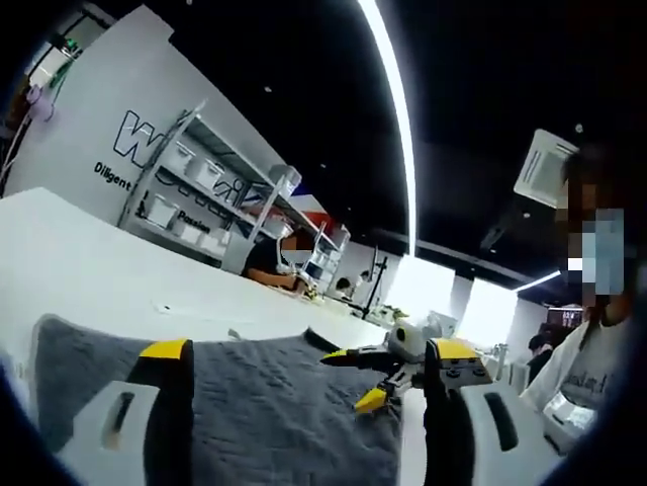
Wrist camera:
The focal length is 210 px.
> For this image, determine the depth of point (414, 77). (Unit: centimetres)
142.8
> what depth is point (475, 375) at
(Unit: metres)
0.062
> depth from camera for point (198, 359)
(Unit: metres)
0.215
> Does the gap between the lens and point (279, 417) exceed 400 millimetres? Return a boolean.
False
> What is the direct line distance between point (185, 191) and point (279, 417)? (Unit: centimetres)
278.7
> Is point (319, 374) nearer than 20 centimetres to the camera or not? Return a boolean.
False
